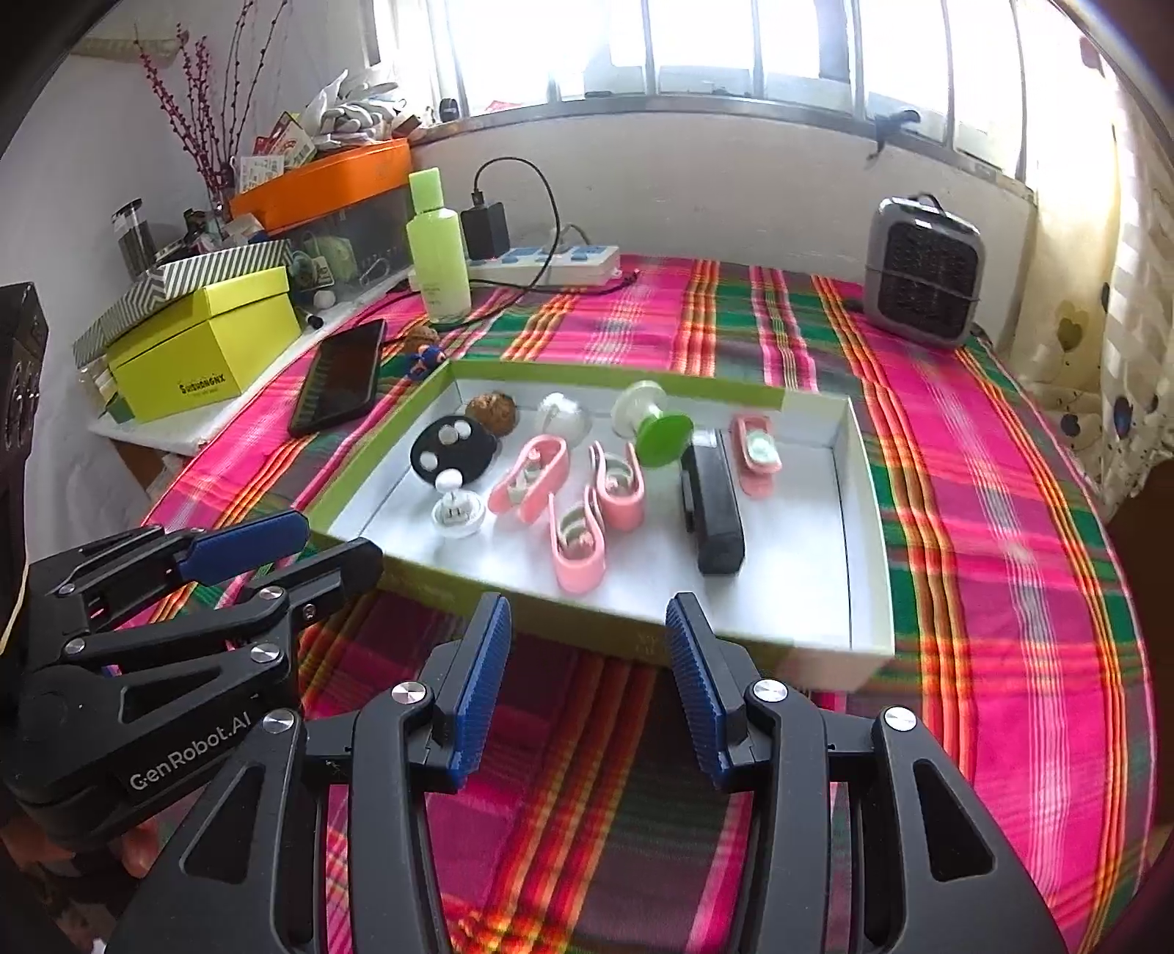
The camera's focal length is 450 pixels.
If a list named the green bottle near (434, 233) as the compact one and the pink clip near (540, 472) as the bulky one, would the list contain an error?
Yes.
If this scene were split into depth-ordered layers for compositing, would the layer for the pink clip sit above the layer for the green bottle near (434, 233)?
Yes.
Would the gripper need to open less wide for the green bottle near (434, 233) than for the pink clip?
No.
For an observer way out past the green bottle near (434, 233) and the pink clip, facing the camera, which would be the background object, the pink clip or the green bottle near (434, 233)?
The pink clip.
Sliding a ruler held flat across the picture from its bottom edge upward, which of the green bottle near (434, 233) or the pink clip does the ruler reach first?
The pink clip.
